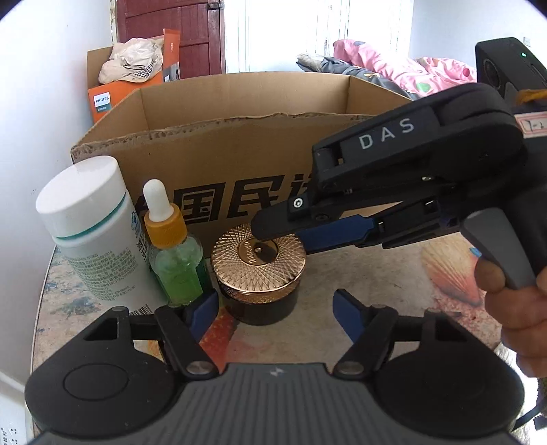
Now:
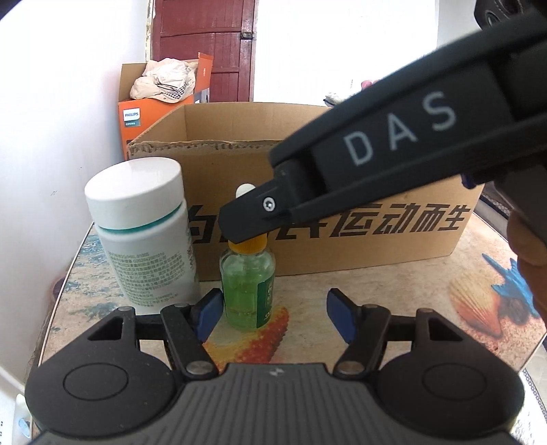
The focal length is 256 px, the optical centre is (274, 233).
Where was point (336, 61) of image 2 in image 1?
[309, 23]
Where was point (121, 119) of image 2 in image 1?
[92, 105]
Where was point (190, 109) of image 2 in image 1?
[145, 92]
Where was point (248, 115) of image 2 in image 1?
[203, 92]
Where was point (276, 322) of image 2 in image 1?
hidden
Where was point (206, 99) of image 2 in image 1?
[176, 74]
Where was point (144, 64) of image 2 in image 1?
[111, 47]
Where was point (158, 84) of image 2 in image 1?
[126, 65]
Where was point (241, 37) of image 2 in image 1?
[208, 7]
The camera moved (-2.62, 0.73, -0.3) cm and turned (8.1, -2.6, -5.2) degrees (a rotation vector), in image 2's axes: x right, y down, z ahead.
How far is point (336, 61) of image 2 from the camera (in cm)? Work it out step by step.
In image 1: (309, 23)
Lens distortion: too large to triangulate
Depth ≈ 168.6 cm
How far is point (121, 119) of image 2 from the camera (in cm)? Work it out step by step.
In image 1: (92, 105)
Lens distortion: too large to triangulate
Depth ≈ 106.7 cm
